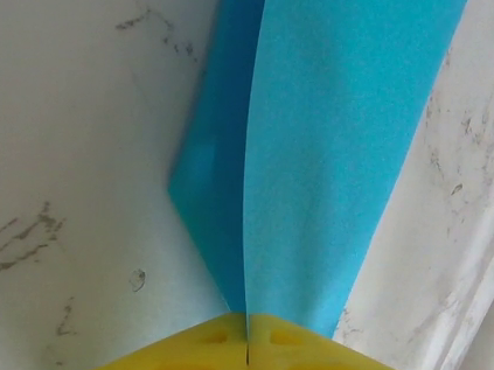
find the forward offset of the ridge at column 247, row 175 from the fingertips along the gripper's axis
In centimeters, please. 2 cm
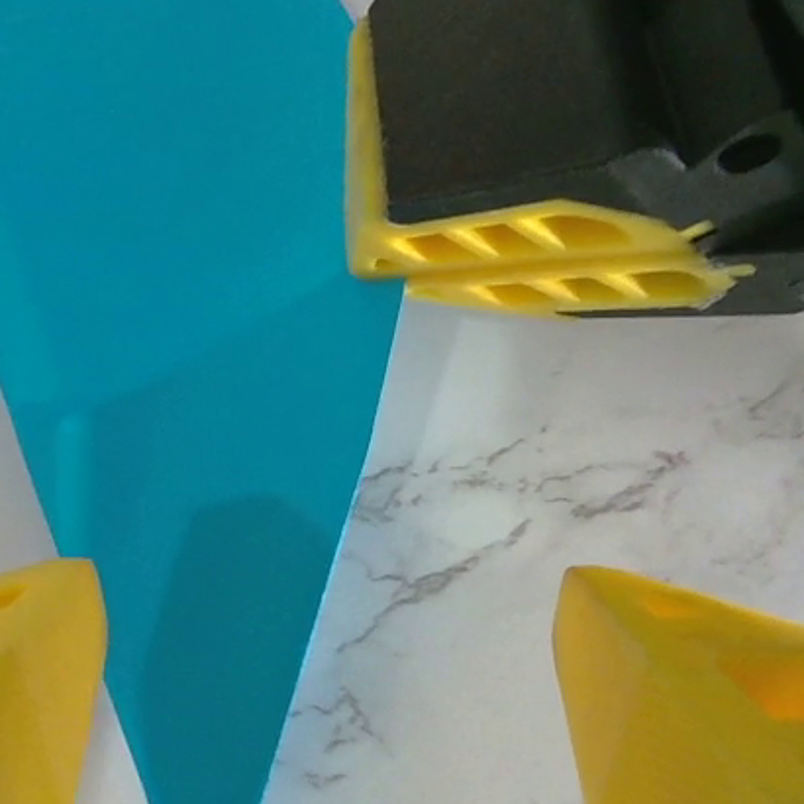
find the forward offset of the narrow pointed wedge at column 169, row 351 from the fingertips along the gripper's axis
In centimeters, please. 6 cm
